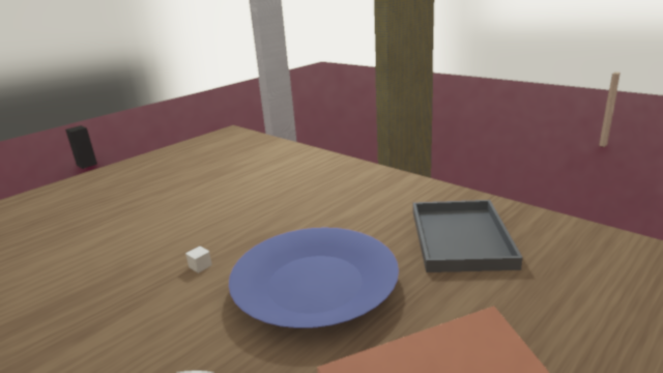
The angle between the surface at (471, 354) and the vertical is 77°.
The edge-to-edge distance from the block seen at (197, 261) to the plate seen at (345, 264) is 0.049 m.
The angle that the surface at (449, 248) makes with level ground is 0°.
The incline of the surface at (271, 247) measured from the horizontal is 26°.
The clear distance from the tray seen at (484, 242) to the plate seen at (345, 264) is 0.036 m.
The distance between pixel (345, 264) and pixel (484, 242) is 0.184 m.
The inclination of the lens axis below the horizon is 25°.
